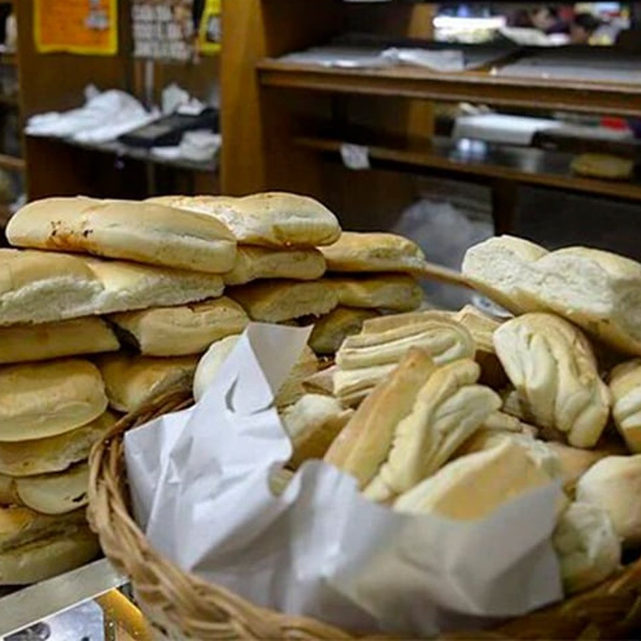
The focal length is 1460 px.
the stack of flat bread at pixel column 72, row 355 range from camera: 124 centimetres
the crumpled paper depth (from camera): 95 centimetres
